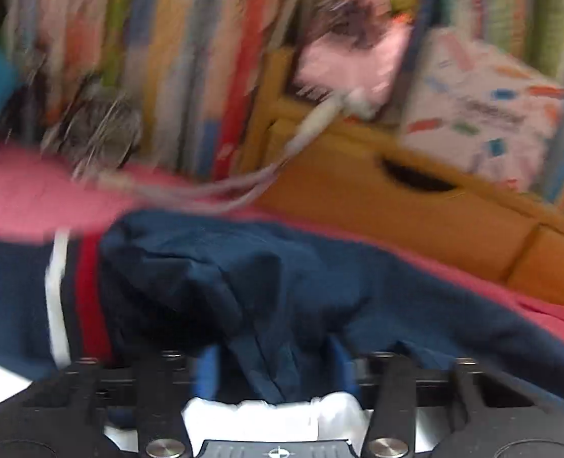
The spot at pixel <398, 4>: more than 20 cm from the lens or not?
A) No
B) Yes
B

quick check: the spot at pixel <169, 163> or the spot at pixel <258, 18> closer to cam?
A) the spot at pixel <169, 163>
B) the spot at pixel <258, 18>
B

What distance separates the spot at pixel <83, 9> from the camera?
A) 16.7 cm
B) 11.3 cm
C) 24.5 cm
C

What is the distance between the camera and the spot at pixel <476, 372>?
A) 7.7 cm
B) 3.9 cm
C) 5.5 cm
D) 10.8 cm
A

Is the separation between the spot at pixel <175, 125> and the camera under 20 cm?
A) No
B) Yes
A

What is the Euclidean distance between the spot at pixel <169, 163> and the spot at pixel <83, 9>?
A) 15.9 cm
B) 29.9 cm
A

